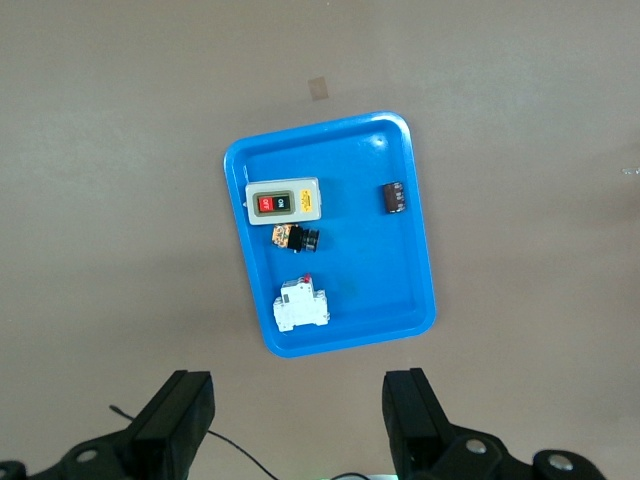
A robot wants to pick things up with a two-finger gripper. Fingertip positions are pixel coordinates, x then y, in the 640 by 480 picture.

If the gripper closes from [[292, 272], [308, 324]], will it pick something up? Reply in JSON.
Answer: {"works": true}

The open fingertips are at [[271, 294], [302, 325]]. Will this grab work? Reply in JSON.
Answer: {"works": true}

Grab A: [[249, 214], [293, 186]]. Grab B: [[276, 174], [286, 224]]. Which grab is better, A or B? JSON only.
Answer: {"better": "B", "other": "finger_hits_object"}

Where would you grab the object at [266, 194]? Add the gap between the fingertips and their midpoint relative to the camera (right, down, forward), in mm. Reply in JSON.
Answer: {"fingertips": [[283, 172], [287, 227]], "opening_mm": 78, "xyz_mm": [-54, -63, 553]}

